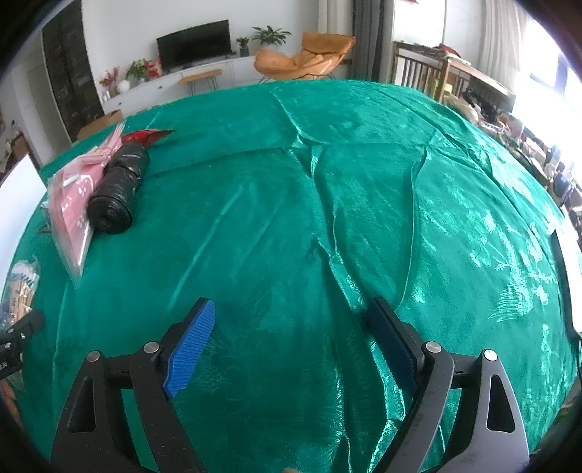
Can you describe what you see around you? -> A large table covered with a wrinkled green sheet fills most of my view, with a dark rolled item and some clear and reddish packaging on its left side. My gripper's two black fingers reach in from the bottom edge. Behind the table are a tan chair, a dark screen, some plants and a railing.
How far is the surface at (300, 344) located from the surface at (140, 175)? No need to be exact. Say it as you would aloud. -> Two hundred two millimetres
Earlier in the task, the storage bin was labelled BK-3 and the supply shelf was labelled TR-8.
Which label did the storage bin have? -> BK-3
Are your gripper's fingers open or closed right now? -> Open, with nothing between them
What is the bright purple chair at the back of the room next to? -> The chair at the back is tan-orange, not purple, and it's beside a white cabinet with plants on it.
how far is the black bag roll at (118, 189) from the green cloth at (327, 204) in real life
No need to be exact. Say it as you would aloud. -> One hundred seventy-five millimetres
